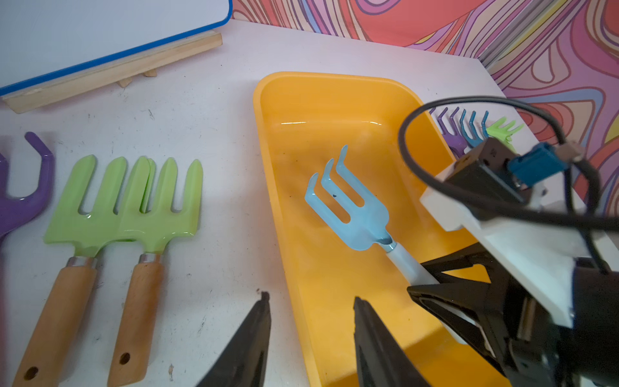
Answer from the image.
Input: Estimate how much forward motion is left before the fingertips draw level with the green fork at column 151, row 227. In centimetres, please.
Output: The gripper's remaining advance to be level with the green fork at column 151, row 227 is 10.8 cm.
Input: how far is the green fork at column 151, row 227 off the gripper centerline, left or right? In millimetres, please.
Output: Lining my fingers up with the green fork at column 151, row 227 takes a sideways move of 152 mm left.
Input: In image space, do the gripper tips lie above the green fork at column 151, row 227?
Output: No.
